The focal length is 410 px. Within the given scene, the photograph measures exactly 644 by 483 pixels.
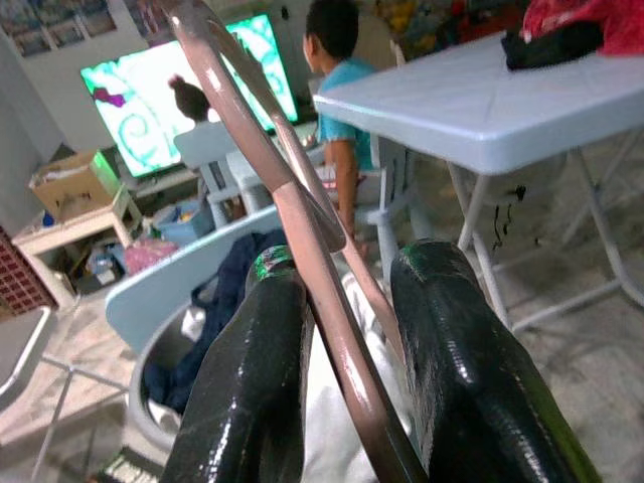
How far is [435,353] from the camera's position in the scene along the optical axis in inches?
2.50

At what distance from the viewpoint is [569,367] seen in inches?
40.48

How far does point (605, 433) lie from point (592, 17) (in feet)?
2.72

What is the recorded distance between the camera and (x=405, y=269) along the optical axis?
8.7cm

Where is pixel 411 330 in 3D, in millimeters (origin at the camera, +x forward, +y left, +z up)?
(78, -16, -17)

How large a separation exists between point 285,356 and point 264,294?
16 mm

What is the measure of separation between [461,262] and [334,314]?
0.03m

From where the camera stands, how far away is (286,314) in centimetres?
7.0

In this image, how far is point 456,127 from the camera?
0.50 m

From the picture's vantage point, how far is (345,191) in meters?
1.34

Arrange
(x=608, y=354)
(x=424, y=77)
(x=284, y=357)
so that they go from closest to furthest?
(x=284, y=357)
(x=424, y=77)
(x=608, y=354)

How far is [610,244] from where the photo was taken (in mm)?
1033

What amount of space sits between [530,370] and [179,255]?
24.81 inches

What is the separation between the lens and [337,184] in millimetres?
1346

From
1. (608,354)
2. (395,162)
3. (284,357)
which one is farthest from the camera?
(395,162)

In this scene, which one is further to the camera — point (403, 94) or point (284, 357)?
point (403, 94)

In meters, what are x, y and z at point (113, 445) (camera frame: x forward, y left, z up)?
(1.196, 0.626, -0.604)

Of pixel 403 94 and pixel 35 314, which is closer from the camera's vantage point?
pixel 403 94

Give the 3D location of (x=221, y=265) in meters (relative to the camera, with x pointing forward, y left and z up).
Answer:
(0.610, 0.155, -0.037)

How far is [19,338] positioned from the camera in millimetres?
1064

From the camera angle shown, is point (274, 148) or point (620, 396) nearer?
point (274, 148)

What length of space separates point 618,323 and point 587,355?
0.502 ft

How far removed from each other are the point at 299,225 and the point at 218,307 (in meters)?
0.49
